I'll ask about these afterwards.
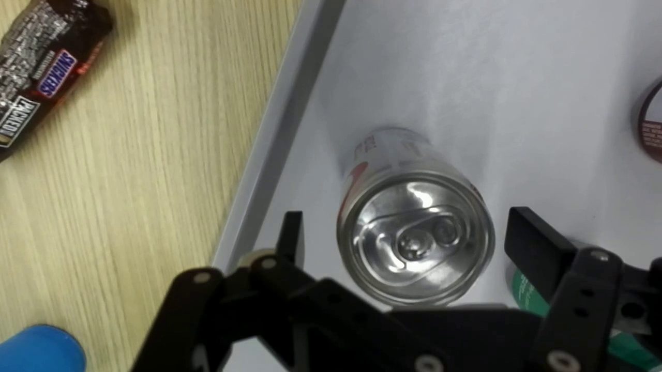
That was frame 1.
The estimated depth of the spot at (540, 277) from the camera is 5.2in.
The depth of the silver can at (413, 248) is 5.5in.
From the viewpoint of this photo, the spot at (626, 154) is 8.8in away.
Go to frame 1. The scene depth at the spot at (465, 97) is 8.6in.
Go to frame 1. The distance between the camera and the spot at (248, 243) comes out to 9.6in.
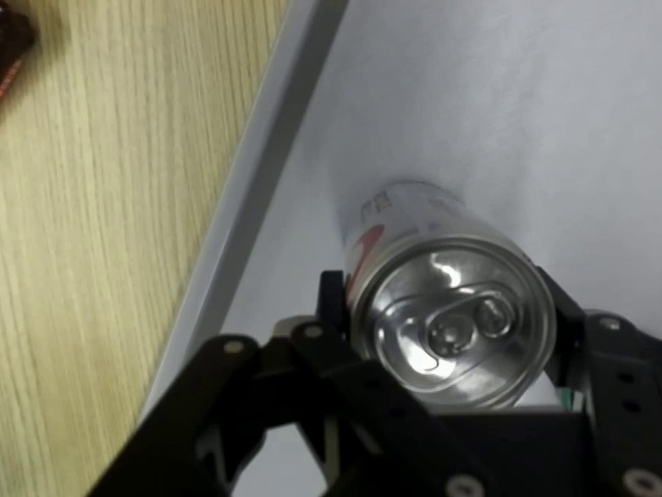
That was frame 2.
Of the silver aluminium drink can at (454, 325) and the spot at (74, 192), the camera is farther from the spot at (74, 192).
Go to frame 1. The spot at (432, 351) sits 2.8in from the camera.
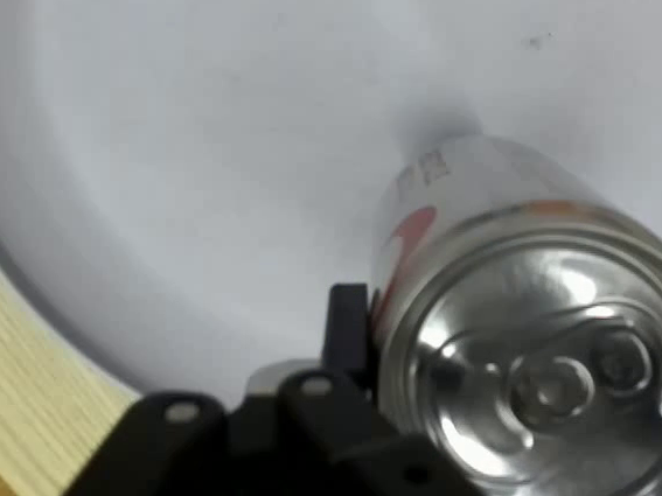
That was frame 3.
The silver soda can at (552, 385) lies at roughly 5.5in from the camera.
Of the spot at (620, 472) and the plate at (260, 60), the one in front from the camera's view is the spot at (620, 472).
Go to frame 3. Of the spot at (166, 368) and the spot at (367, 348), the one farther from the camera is the spot at (166, 368).
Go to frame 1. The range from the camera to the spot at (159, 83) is 9.1in.
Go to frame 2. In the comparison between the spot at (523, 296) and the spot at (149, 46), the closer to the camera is the spot at (523, 296).
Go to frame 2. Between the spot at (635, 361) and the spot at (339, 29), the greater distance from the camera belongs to the spot at (339, 29).
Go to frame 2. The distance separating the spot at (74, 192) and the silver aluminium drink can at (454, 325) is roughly 7.6in.
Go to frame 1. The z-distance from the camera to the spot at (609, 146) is 8.7in.
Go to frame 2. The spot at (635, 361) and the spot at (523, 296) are 1.6in apart.
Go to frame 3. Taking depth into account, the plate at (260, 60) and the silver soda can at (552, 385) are 5.7in apart.
